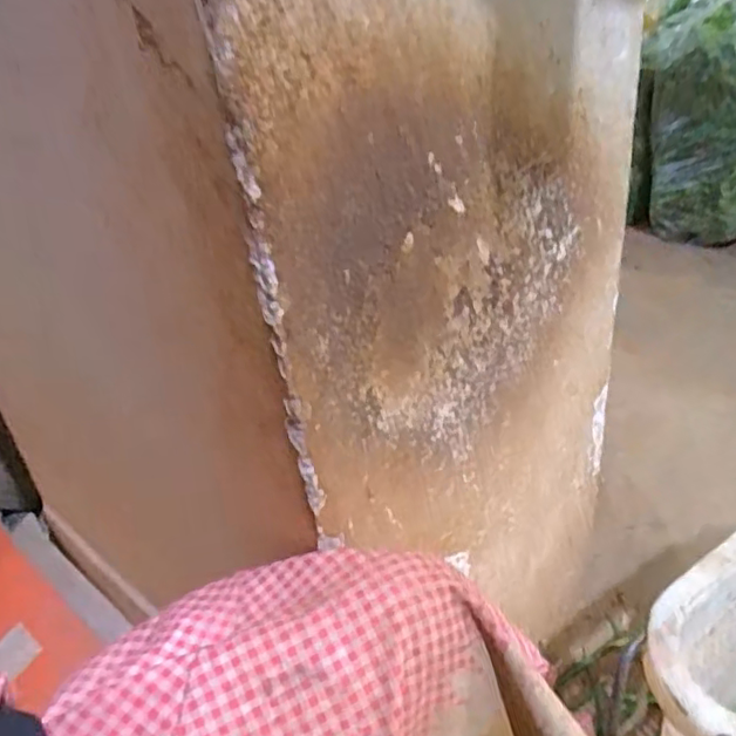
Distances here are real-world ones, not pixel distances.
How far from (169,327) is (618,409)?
954mm

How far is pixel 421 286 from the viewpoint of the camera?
1.360 ft

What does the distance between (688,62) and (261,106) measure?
62.54 inches

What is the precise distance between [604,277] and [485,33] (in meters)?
0.265

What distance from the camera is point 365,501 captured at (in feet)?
1.439

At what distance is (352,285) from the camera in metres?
0.374

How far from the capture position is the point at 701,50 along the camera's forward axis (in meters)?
1.550

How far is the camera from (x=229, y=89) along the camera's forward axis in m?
0.296

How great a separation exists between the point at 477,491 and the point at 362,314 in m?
0.218

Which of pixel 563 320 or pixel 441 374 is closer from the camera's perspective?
pixel 441 374

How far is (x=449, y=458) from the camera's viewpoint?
19.48 inches

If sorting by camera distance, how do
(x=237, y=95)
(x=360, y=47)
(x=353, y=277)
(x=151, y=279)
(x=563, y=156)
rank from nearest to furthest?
1. (x=237, y=95)
2. (x=360, y=47)
3. (x=353, y=277)
4. (x=151, y=279)
5. (x=563, y=156)

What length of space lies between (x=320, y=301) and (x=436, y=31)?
0.152 metres

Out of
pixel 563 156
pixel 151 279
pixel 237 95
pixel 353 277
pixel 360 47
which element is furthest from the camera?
pixel 563 156

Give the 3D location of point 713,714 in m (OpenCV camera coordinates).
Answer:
(0.207, 0.208, 0.393)

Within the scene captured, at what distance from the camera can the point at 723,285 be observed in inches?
60.41

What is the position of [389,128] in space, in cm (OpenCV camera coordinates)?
(1.2, -11.9, 36.2)

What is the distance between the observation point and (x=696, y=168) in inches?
63.84

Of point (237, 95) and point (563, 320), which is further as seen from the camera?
point (563, 320)

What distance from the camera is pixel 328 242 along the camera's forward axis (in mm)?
353

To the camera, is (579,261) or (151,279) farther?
(579,261)

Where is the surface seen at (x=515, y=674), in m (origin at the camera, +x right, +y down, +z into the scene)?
(0.089, 0.184, 0.407)

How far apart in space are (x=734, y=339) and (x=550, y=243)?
104.0 centimetres
